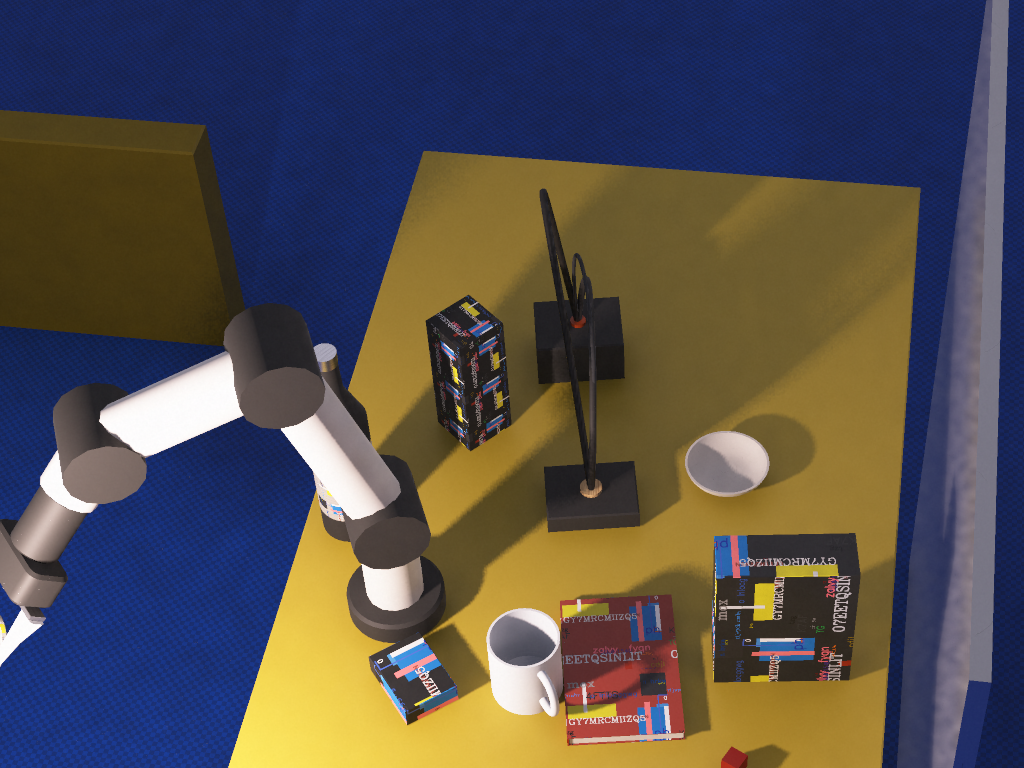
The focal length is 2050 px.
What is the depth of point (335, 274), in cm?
416.4
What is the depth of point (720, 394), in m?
2.692
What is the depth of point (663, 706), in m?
2.346
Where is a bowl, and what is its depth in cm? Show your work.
Location: (727, 463)
Edge pixels: (685, 464), (768, 464)
Apparent size = 768 - 685 = 83 px
Physical size ≈ 10.4 cm
Distance = focal length × physical size / apparent size = 2050 × 10.4 / 83 = 256.9 cm
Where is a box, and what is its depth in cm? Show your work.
Location: (413, 678)
Edge pixels: (388, 694), (439, 661)
Apparent size = √((439 - 388)² + (694 - 661)²) = 61 px
Physical size ≈ 7.2 cm
Distance = focal length × physical size / apparent size = 2050 × 7.2 / 61 = 242.0 cm
